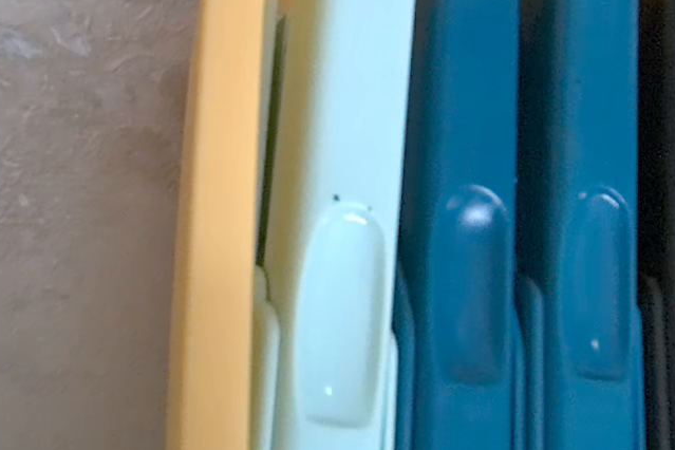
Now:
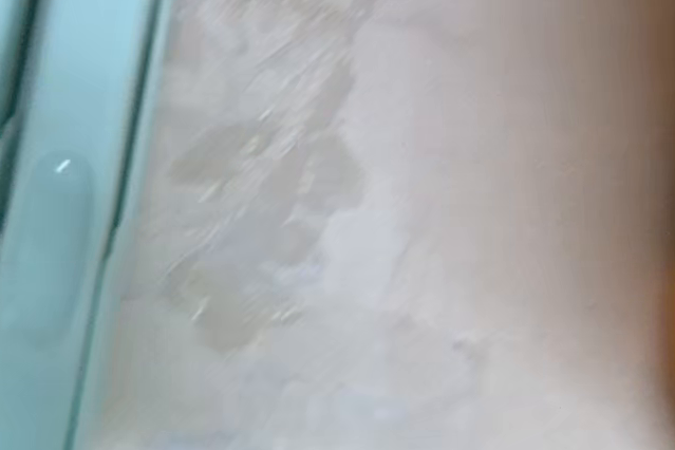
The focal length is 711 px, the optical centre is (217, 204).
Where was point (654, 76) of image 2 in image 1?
hidden
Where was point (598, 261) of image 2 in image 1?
out of view
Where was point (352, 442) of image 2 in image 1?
out of view
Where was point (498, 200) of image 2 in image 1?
out of view
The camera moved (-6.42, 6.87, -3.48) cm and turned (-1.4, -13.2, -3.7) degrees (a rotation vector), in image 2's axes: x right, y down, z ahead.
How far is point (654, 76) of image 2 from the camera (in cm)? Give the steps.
In image 1: hidden, so can't triangulate
Depth by eye ≈ 18.5 cm
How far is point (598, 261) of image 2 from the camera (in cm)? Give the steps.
In image 1: out of view, so can't triangulate
Depth by eye ≈ 17.8 cm
